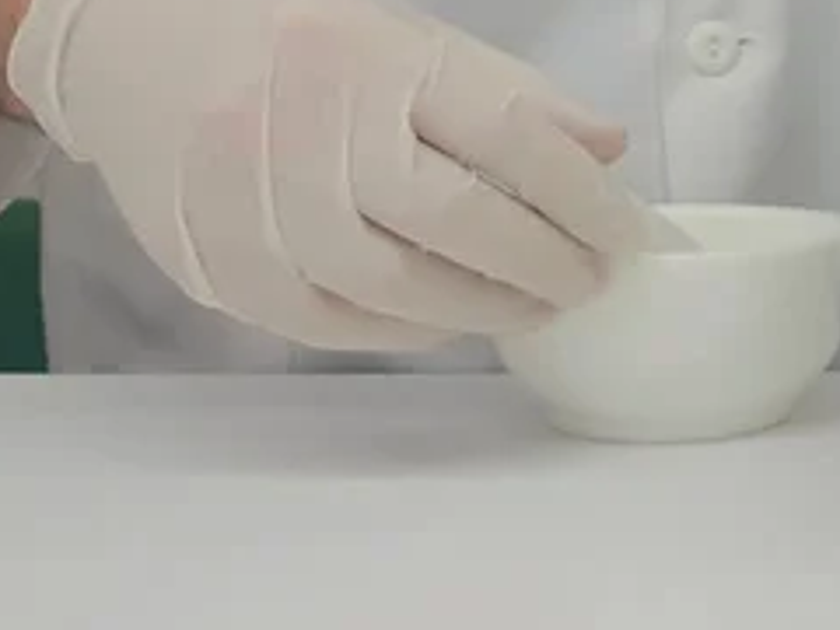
[INFO] the white latex glove at column 316, row 141 distance to camera (centimetres): 92.5
[INFO] the white latex glove at column 316, row 141 breadth (centimetres): 9.6
